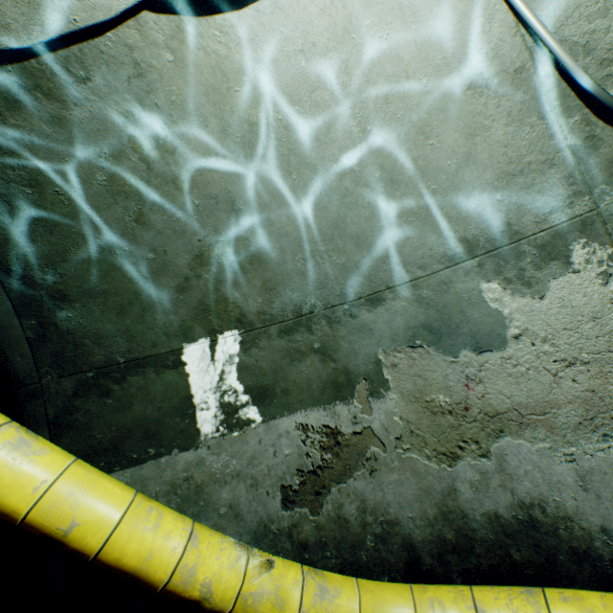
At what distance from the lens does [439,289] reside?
2654mm

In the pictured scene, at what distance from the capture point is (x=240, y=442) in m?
3.03

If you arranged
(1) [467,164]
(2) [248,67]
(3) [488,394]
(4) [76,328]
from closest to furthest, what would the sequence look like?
1. (2) [248,67]
2. (1) [467,164]
3. (3) [488,394]
4. (4) [76,328]

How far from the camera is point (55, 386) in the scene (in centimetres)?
288

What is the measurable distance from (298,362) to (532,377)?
1.95 meters

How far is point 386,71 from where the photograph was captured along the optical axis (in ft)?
6.59

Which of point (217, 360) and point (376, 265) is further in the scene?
point (217, 360)

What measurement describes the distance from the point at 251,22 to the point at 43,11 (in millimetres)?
1047

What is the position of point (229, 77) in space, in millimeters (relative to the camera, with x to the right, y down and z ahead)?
(-513, -1528, 2041)

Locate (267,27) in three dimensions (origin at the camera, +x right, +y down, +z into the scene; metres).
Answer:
(-0.23, -1.68, 1.84)

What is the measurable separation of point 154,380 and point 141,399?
8.5 inches

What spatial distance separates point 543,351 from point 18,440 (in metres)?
3.65

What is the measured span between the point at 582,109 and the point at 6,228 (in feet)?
13.5

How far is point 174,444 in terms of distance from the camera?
9.80 feet

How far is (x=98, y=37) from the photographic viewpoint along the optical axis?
1.76 meters

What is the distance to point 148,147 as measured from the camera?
2.31 meters

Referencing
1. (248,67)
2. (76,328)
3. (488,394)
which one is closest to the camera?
(248,67)

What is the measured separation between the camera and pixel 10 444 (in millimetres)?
1907

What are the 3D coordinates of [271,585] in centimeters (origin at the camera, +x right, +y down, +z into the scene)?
(-25, 200, 220)

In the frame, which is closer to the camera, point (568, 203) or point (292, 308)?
point (568, 203)

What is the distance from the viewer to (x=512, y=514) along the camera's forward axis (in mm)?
2414

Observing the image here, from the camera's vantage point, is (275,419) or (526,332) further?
(275,419)

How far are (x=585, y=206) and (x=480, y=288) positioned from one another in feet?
2.67
